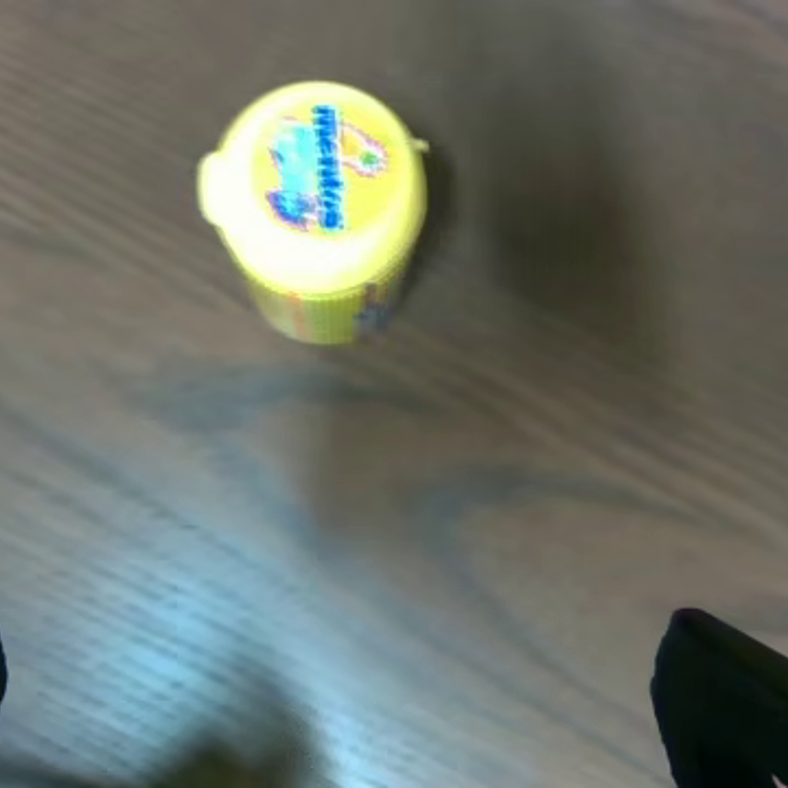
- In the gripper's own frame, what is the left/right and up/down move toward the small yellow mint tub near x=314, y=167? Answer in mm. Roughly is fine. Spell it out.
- Left by two millimetres, up by forty-five millimetres
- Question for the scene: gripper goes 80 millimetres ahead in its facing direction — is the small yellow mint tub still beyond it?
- Yes
